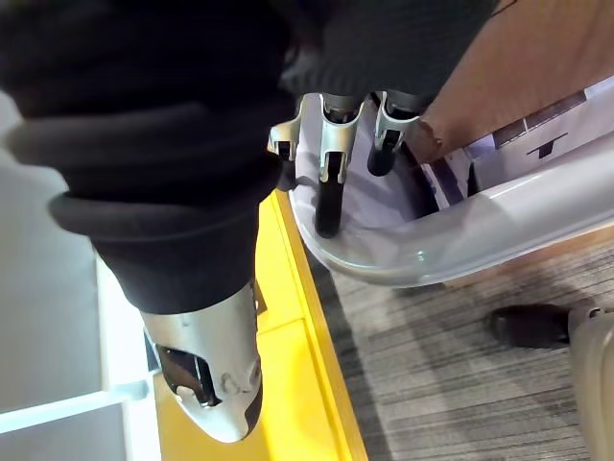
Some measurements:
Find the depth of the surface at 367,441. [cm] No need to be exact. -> 61 centimeters
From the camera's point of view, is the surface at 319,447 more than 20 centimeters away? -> yep
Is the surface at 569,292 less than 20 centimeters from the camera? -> nope
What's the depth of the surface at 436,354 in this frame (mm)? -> 578 millimeters
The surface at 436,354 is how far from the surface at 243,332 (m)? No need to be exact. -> 0.60 meters
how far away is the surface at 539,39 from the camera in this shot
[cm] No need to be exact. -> 17 centimeters
